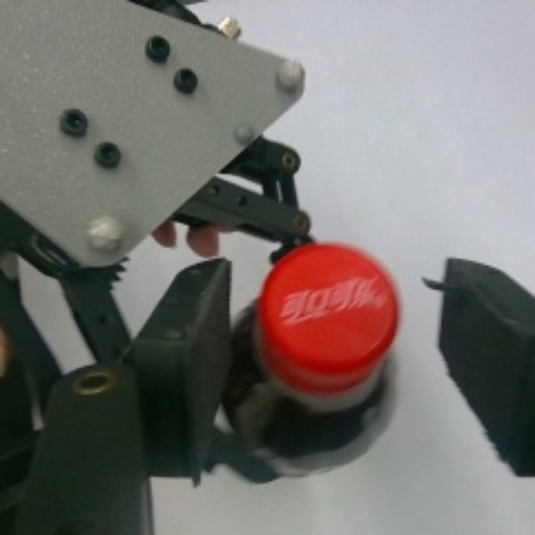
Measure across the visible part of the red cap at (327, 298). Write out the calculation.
Physical size ≈ 3.4 cm
Opposite edges: (327, 246), (327, 393)
Apparent size = 393 - 246 = 147 px
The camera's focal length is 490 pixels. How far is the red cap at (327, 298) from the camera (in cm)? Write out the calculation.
Distance = focal length * physical size / apparent size = 490 * 3.4 / 147 = 11.3 cm
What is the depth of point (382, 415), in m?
0.143
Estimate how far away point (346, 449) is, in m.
0.140
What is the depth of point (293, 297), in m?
0.109
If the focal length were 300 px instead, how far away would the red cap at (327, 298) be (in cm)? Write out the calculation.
Distance = focal length * physical size / apparent size = 300 * 3.4 / 147 = 6.9 cm
